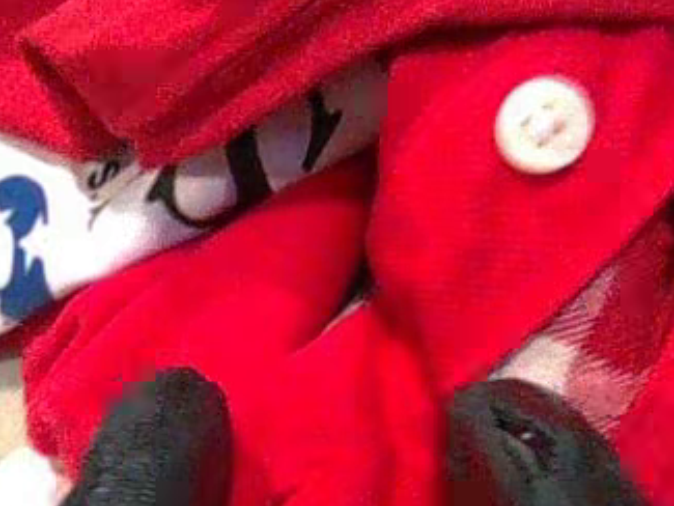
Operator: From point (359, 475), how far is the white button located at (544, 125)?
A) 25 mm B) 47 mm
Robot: B)
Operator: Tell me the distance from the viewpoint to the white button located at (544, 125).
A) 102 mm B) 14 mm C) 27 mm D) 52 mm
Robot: A)
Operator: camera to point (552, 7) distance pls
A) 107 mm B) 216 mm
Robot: A)
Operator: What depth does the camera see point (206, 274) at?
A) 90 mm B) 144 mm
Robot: B)
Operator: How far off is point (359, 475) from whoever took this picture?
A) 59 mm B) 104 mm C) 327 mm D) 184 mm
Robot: B)
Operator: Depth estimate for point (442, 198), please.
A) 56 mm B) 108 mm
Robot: B)
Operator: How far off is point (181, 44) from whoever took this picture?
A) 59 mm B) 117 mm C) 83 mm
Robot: B)
